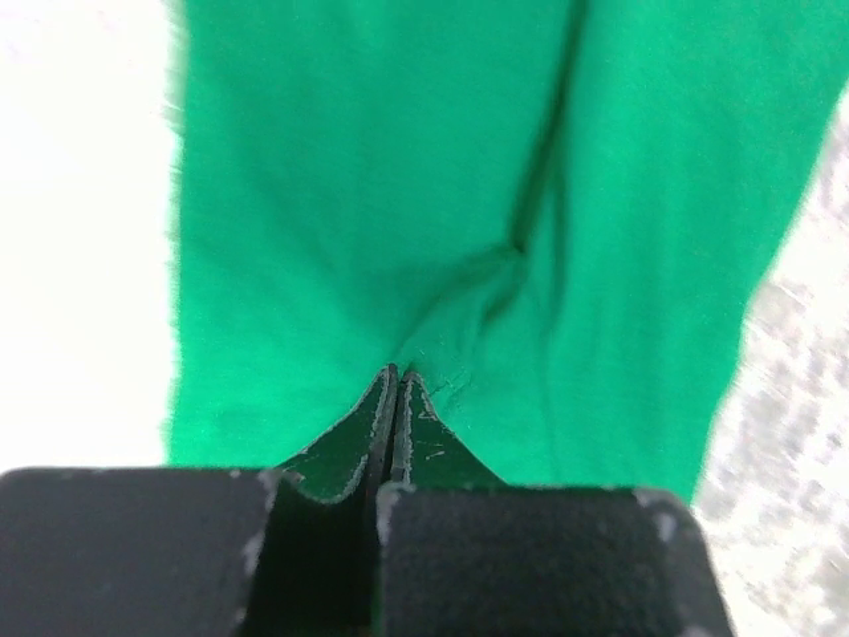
- Along the gripper's forward direction, how far do the fingertips have left to the green cloth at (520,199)?
A. 6.6 centimetres
B. 61.7 centimetres
C. 29.2 centimetres
D. 13.9 centimetres
- A.
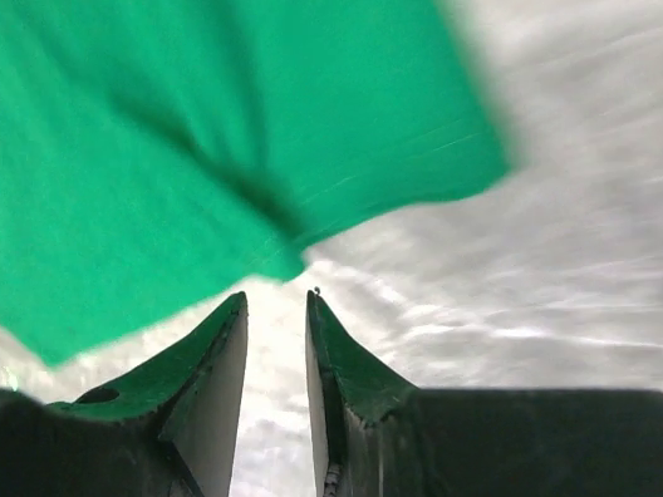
- Along the gripper's forward direction, how far do the fingertips have left to the green cloth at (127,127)?
A. 7.7 centimetres
B. 4.8 centimetres
- A.
